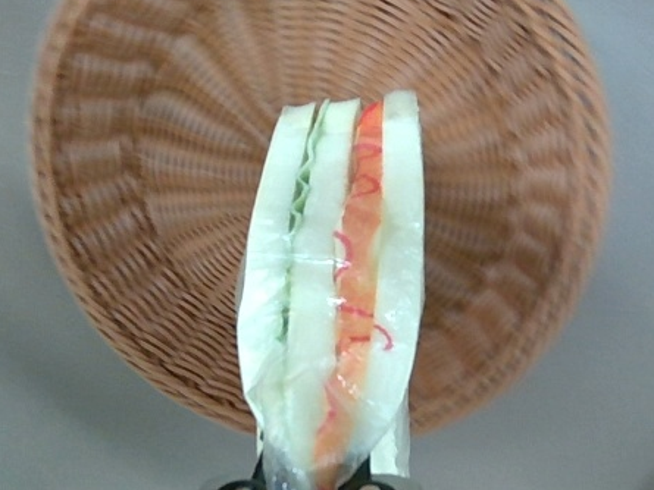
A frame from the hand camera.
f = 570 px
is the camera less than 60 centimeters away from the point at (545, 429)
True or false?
True.
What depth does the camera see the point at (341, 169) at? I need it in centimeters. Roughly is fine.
Close to 17 centimeters.
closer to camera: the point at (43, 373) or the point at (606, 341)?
The point at (606, 341) is nearer.
